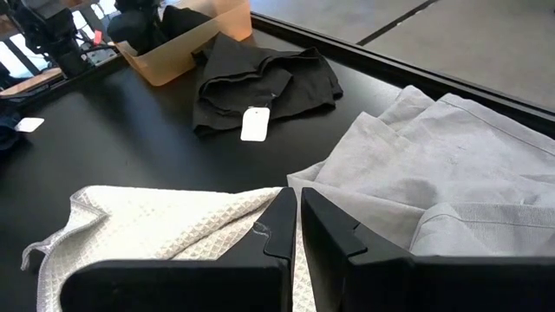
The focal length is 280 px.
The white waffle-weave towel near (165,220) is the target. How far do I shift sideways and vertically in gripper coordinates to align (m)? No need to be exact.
It's 0.13 m to the left and 0.12 m down in the gripper's frame.
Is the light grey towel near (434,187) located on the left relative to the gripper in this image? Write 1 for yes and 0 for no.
0
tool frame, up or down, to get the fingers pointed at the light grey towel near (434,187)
In the end effector's frame, the vertical direction toward the light grey towel near (434,187) is down.
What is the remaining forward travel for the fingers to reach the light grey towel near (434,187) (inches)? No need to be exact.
Approx. 5 in.
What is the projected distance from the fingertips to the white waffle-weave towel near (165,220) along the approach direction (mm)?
162 mm along the approach axis.
